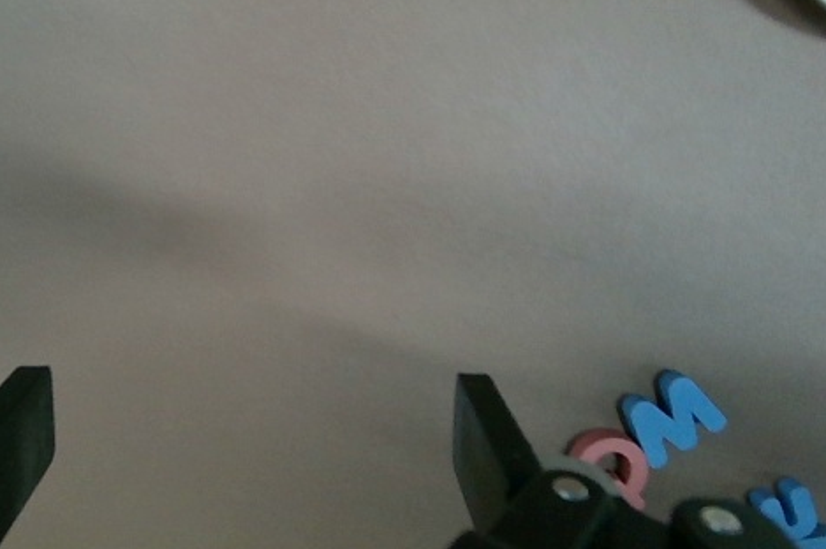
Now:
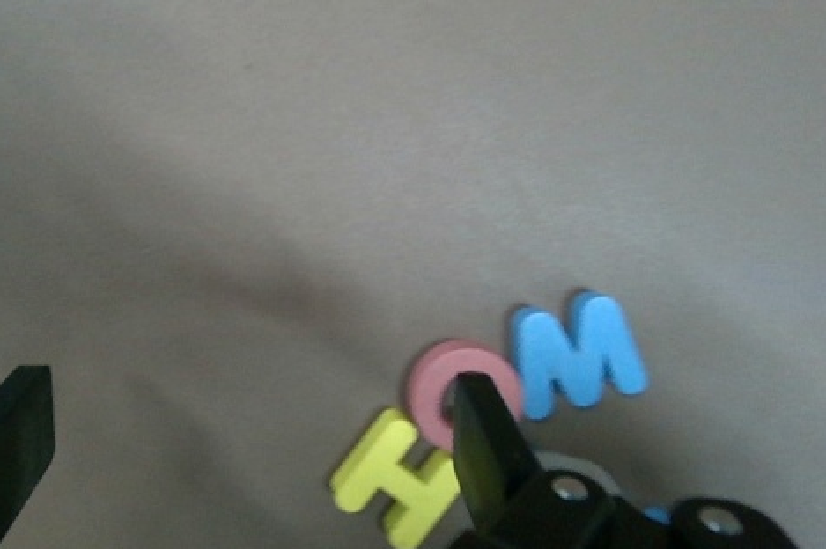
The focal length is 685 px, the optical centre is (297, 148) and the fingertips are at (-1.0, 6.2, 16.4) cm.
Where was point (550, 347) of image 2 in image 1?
[655, 418]
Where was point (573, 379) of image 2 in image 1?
[676, 436]
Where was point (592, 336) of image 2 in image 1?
[680, 404]
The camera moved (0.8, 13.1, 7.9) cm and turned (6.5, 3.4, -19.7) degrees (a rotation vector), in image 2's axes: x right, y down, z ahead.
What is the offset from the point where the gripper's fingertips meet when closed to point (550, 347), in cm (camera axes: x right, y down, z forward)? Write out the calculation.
Same point in image 1: (655, 418)
Lens distortion: small
Without the rotation = (655, 418) rotated by (-6.5, -3.4, 19.7) degrees = (498, 607)
Parallax in y = 607 - 347 = 260 px
Pixels from centre = 607 - 148 = 459 px
Depth = (focal length * move down - pixels from centre * move ahead) / parallax = (685 * 13.1 - 459 * 7.9) / 260 = (8973.5 - 3626.1) / 260 = 5347.4 / 260 = 20.6 cm
Right of the camera = (x - centre x) * depth / focal length = (550 - 297) * 20.6 / 685 = 7.6 cm
Down from the camera = (y - centre y) * depth / focal length = (347 - 148) * 20.6 / 685 = 6.0 cm
From the fingertips = (right, down, depth) - fingertips = (7.6, 6.0, 20.6) - (-1.0, 6.2, 16.4) = (8.6, -0.2, 4.2) cm
Is that point where the fingertips would close? no
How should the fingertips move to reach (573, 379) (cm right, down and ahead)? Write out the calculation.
Same point in image 1: (676, 436)
Lens distortion: small
Without the rotation = (676, 436) rotated by (-6.5, -3.4, 19.7) degrees = (512, 633)
Parallax in y = 633 - 379 = 254 px
Pixels from centre = 633 - 148 = 485 px
Depth = (focal length * move down - pixels from centre * move ahead) / parallax = (685 * 13.1 - 485 * 7.9) / 254 = (8973.5 - 3831.5) / 254 = 5142 / 254 = 20.2 cm
Right of the camera = (x - centre x) * depth / focal length = (573 - 297) * 20.2 / 685 = 8.1 cm
Down from the camera = (y - centre y) * depth / focal length = (379 - 148) * 20.2 / 685 = 6.8 cm
From the fingertips = (right, down, depth) - fingertips = (8.1, 6.8, 20.2) - (-1.0, 6.2, 16.4) = (9.1, 0.6, 3.8) cm
Is that point where the fingertips would close? no
